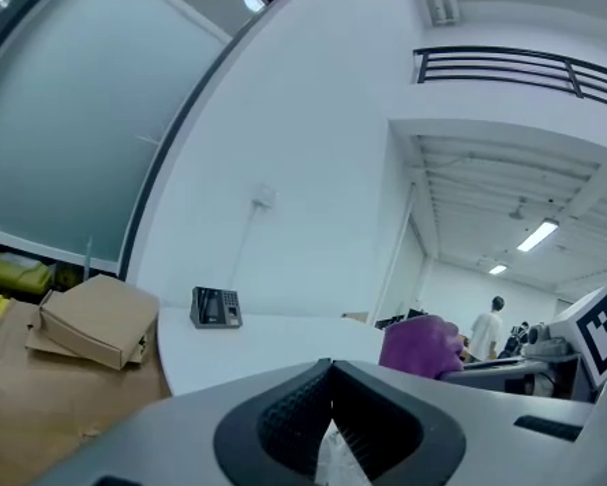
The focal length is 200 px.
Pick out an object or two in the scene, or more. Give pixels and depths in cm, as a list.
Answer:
- purple cloth [422,344]: 15.5 cm

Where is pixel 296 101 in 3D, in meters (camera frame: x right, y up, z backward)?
(-0.046, 0.674, -0.899)

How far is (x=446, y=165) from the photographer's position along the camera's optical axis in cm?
211.9

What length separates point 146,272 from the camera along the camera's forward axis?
575 millimetres

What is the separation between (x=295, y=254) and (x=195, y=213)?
1.802 ft

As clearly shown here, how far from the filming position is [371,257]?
1871mm

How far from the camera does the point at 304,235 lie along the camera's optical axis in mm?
1124

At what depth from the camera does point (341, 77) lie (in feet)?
3.57

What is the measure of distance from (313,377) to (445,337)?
0.491 feet

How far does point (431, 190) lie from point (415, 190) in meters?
0.53

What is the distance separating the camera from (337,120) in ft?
3.76

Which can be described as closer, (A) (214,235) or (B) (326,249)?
(A) (214,235)

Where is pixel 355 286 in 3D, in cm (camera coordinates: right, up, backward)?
(44.9, -37.3, -171.9)

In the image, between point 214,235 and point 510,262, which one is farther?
point 510,262

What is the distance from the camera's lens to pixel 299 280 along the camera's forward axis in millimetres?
1151

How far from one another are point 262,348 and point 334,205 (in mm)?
957

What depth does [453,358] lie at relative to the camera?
0.14m

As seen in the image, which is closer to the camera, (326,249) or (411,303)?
(326,249)
